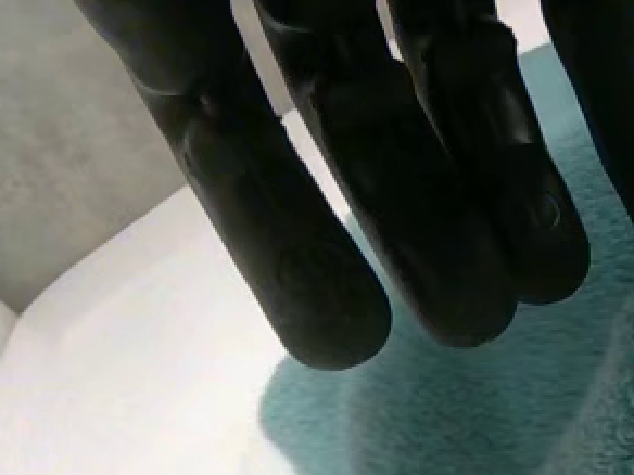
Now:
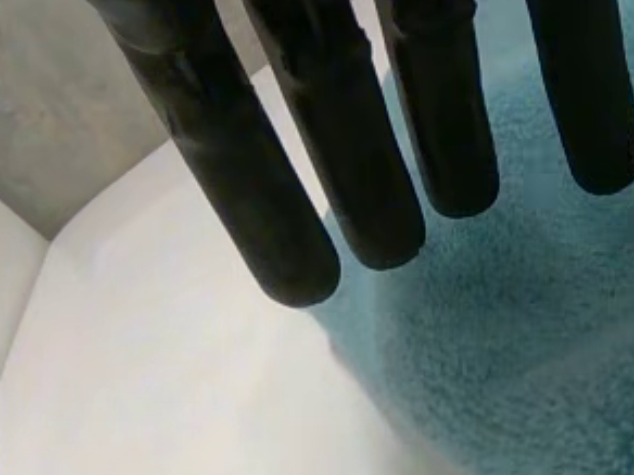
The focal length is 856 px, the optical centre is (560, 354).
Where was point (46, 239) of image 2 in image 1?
[15, 313]
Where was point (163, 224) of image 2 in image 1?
[135, 306]
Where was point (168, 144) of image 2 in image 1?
[147, 216]
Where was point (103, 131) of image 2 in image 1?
[80, 202]
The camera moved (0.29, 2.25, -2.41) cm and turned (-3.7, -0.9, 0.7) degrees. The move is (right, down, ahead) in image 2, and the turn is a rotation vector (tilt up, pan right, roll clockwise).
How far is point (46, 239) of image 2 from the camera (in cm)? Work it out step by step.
Match in image 1: (15, 313)
Lens distortion: small
Corrected for the turn = (15, 313) rotated by (3.7, 0.9, -0.7) degrees = (30, 265)
Shift in y = 265 − 239 = 26 px
Pixels from centre = 265 − 354 = -89 px
Depth = (focal length × move down − pixels from centre × move ahead) / shift = (856 × 2.25 − (-89) × (-2.41)) / 26 = (1926 − 214.49) / 26 = 1711.51 / 26 = 65.8 cm
